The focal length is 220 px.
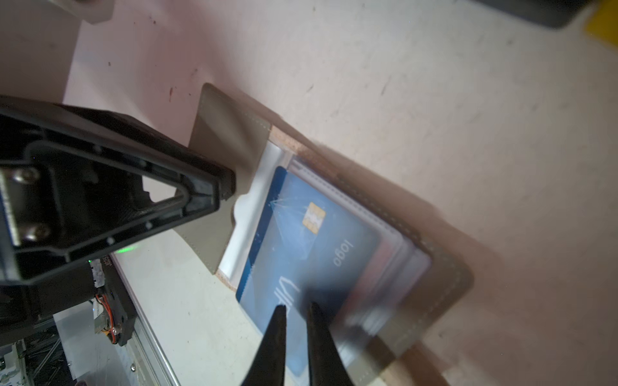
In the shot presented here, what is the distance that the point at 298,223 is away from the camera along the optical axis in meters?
0.100

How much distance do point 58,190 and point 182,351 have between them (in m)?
0.191

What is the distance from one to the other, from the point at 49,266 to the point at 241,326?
4.29 inches

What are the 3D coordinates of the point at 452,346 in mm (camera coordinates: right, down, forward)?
(59, 55, 82)

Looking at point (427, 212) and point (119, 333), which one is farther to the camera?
point (119, 333)

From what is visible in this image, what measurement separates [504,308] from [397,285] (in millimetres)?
33

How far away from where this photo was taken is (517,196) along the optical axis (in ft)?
0.217

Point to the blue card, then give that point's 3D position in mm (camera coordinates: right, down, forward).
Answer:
(317, 240), at (9, 20, 95)

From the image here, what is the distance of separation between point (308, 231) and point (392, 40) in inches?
3.01

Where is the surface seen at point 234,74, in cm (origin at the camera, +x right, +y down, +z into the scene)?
(-3.6, -6.3, 12.3)

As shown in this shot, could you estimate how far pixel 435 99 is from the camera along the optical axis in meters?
0.074

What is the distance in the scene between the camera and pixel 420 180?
0.080 meters

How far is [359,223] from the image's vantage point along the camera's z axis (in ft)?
0.275

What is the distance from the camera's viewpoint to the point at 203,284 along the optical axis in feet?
0.574

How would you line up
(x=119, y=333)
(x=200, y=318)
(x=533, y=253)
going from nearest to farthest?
(x=533, y=253) < (x=200, y=318) < (x=119, y=333)

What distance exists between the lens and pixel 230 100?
0.122 meters

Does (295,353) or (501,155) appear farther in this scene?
(295,353)

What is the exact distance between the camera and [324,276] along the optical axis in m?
0.095
